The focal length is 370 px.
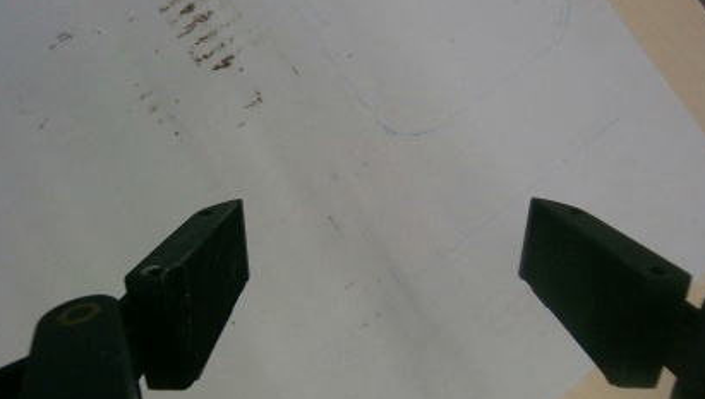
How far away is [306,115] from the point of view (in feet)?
0.821

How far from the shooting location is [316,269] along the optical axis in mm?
240

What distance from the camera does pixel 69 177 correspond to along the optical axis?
23.3 cm

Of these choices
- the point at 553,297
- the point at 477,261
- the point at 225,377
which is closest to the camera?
the point at 553,297

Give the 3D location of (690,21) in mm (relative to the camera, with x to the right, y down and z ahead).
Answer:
(292, -154, 322)

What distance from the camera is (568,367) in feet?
0.815

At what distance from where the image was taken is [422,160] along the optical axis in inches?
10.02

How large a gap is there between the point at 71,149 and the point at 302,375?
0.205 meters

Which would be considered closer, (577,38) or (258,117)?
(258,117)

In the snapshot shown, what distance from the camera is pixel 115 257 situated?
0.755 feet

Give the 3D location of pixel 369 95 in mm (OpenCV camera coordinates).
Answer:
(12, -72, 256)

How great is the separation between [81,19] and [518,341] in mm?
360

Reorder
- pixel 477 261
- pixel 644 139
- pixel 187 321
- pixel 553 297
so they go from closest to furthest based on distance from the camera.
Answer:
pixel 187 321 → pixel 553 297 → pixel 477 261 → pixel 644 139

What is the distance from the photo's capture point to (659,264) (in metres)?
0.068

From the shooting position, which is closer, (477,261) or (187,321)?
(187,321)

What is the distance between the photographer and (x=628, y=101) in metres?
0.278

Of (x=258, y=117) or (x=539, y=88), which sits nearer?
(x=258, y=117)

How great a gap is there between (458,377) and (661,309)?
200mm

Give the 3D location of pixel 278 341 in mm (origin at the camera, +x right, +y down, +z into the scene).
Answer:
(-46, 89, 233)

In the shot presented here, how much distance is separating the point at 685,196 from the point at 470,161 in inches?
6.53

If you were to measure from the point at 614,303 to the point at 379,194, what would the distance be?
0.182 meters

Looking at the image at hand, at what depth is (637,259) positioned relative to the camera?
70 millimetres

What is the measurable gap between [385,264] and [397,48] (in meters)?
0.150
